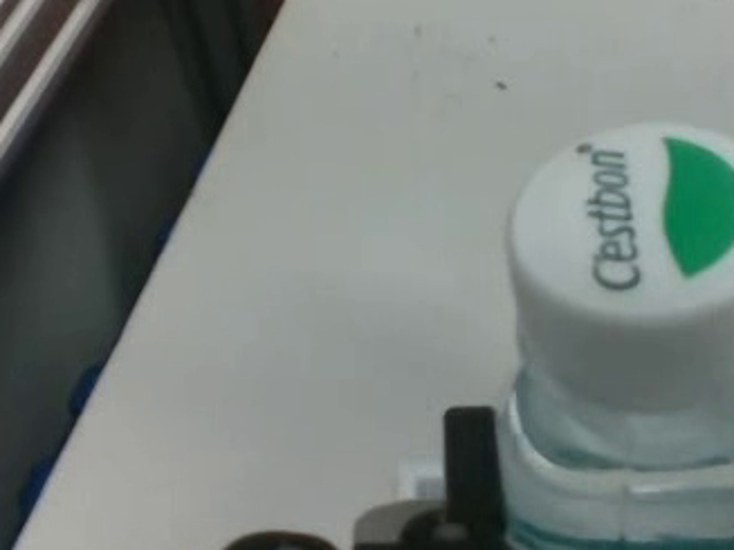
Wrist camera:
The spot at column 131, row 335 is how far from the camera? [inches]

15.9 in

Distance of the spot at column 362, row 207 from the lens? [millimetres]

426 mm

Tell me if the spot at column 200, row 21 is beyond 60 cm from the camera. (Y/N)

Y

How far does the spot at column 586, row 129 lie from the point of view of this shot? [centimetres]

43.4 cm

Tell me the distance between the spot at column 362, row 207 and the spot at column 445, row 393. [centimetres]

7.8 cm

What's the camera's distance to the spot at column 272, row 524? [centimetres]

35.6 cm

